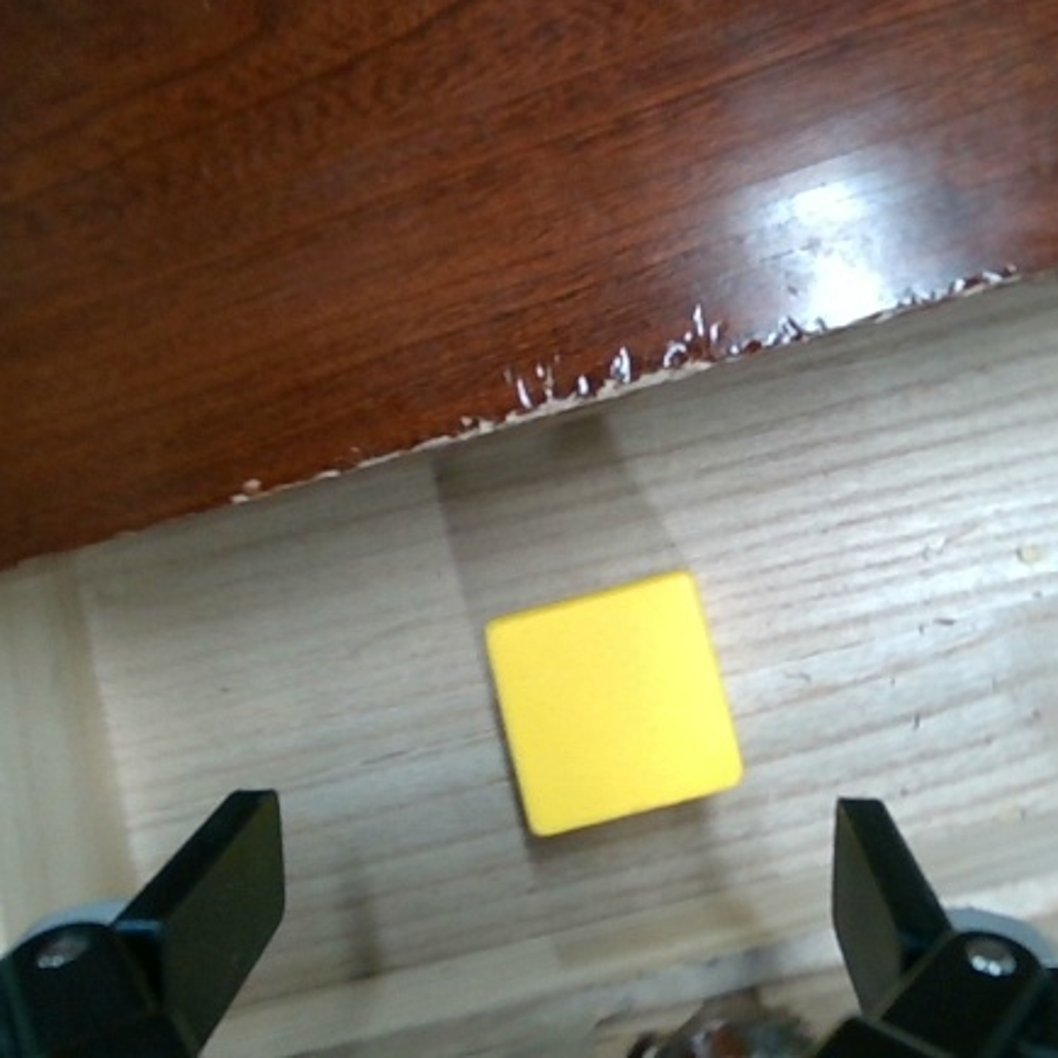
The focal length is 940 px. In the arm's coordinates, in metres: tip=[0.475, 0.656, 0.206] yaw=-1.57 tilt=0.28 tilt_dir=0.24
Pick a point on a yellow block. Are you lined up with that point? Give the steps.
Yellow block: pixel (609, 687)
Spot straight below the gripper: (592, 778)
Error right in the picture ≈ 0.004 m
Error up in the picture ≈ 0.020 m
Picture right, in the arm's axes = (cos(yaw), sin(yaw)) = (cos(-1.57), sin(-1.57)) = (0.001, -1.000)
Picture up, in the arm's axes = (-sin(yaw), cos(yaw)) = (1.000, 0.001)
Move = error right × picture right + error up × picture up = 0.004 × (0.001, -1.000) + 0.020 × (1.000, 0.001) = (0.020, -0.004) m
Target = tip + move = (0.475, 0.656) + (0.020, -0.004) = (0.495, 0.652) m
Distance to move = √(0.020² + (-0.004)²) = 0.02040 m
Lined up (within 0.02 m)? 0.02040 ≥ 0.02, so no
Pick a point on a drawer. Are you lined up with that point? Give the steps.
Drawer: pixel (1020, 546)
Spot straight below the gripper: (592, 778)
Error right in the picture ≈ 0.112 m
Error up in the picture ≈ 0.053 m
Picture right, in the arm's axes = (cos(yaw), sin(yaw)) = (cos(-1.57), sin(-1.57)) = (0.001, -1.000)
Picture up, in the arm's axes = (-sin(yaw), cos(yaw)) = (1.000, 0.001)
Move = error right × picture right + error up × picture up = 0.112 × (0.001, -1.000) + 0.053 × (1.000, 0.001) = (0.053, -0.112) m
Target = tip + move = (0.475, 0.656) + (0.053, -0.112) = (0.528, 0.544) m
Distance to move = √(0.053² + (-0.112)²) = 0.124 m
Lined up (within 0.02 m)? 0.124 ≥ 0.02, so no
